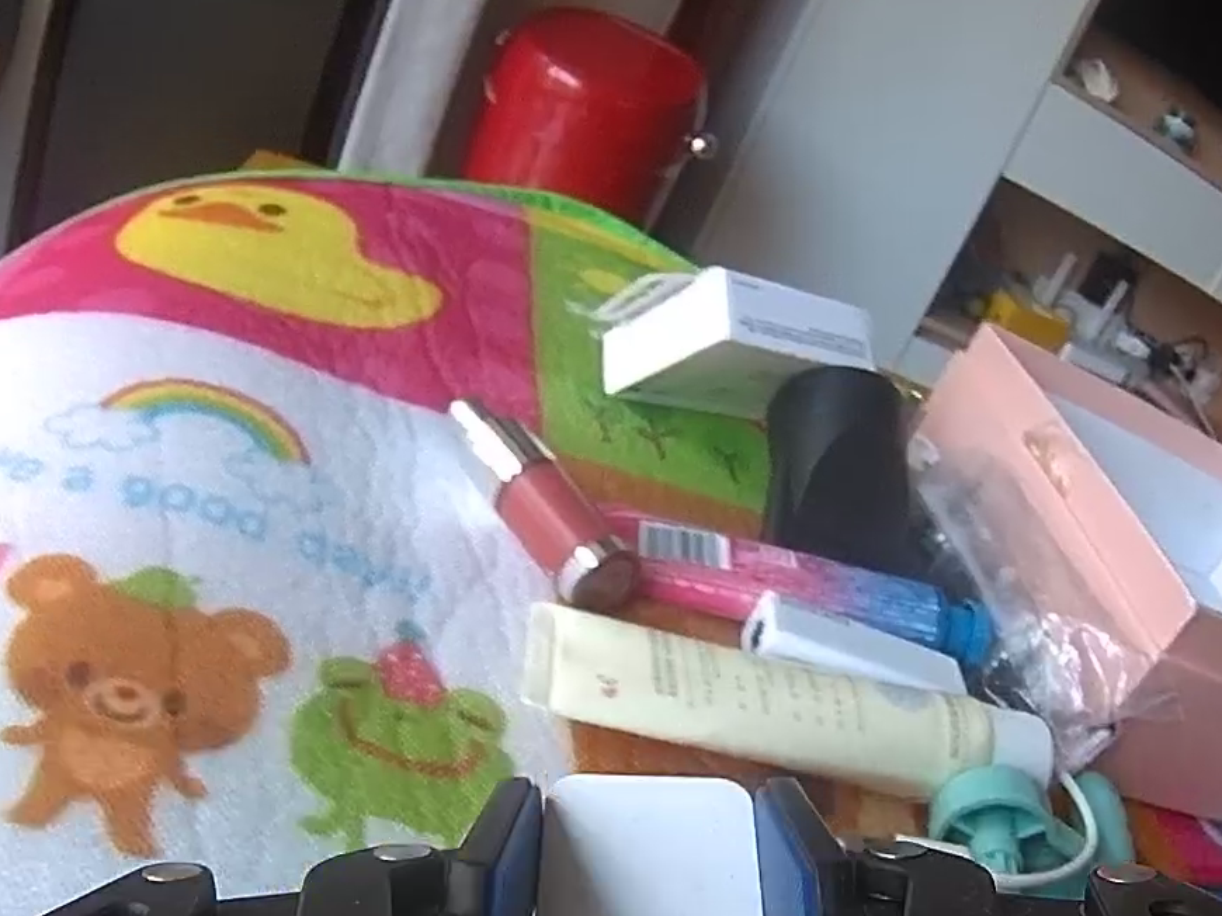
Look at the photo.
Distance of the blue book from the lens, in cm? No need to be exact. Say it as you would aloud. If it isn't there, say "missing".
missing
Give me the depth of the red lipstick. Answer in cm. No need to be exact. Say it as you would aloud. If it isn't there, say "missing".
Twenty-six centimetres
Locate the pink-blue tube with one point. If it isn't there, say "missing".
(780, 580)
